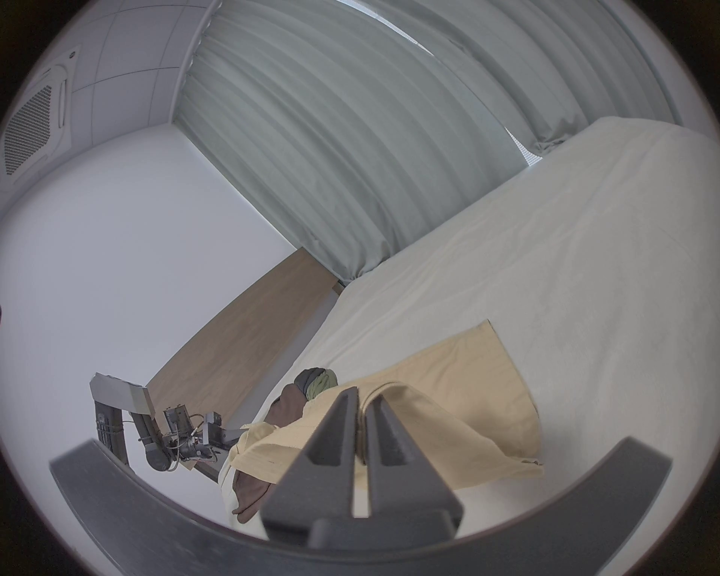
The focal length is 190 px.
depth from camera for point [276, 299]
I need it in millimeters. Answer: 1156 mm
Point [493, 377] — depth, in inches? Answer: 9.0 in
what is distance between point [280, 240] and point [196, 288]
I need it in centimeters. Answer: 71.4 cm
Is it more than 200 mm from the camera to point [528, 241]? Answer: yes
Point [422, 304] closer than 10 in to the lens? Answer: no
